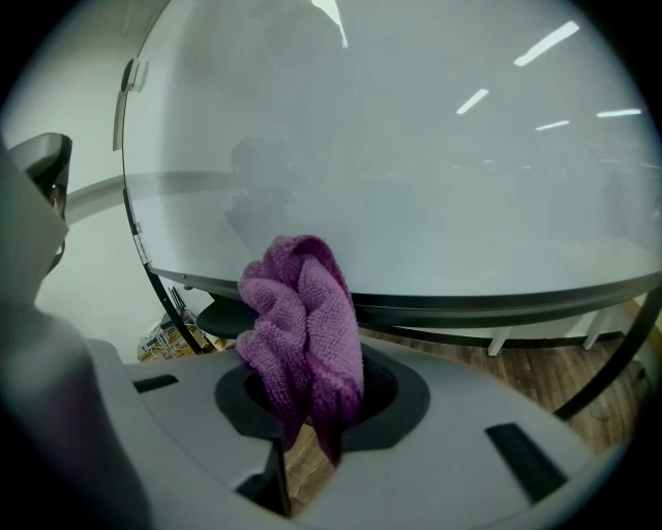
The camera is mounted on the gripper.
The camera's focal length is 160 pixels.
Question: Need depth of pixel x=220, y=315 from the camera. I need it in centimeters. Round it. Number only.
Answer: 71

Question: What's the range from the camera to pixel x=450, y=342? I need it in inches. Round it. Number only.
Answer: 27

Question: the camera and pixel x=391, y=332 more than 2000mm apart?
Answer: no

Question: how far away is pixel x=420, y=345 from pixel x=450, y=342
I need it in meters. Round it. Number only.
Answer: 0.18

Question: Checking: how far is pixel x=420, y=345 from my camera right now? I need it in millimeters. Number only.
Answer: 768

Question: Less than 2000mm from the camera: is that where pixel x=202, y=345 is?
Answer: yes

